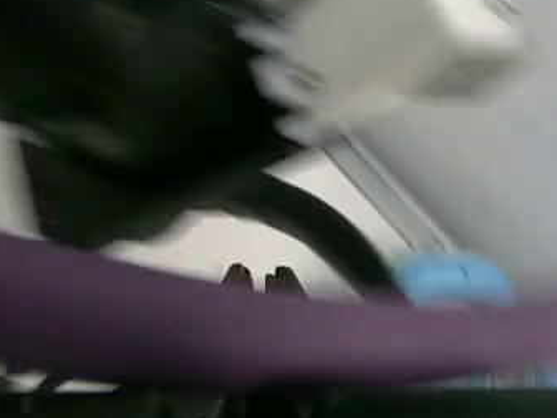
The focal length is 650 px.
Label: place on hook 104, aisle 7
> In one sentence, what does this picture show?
It is a blurry close-up from a wrist or gripper camera, with a purple band across the front, dark curved shapes, a white object at the top and a light-blue rounded object at the right.
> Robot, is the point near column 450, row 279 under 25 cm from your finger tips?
no
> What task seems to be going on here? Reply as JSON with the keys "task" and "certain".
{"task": "moving the gripper camera close to or while handling objects; the exact task is unclear because of blur", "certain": false}
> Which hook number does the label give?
The label gives hook 104.
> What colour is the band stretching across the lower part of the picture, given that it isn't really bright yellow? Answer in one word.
Purple
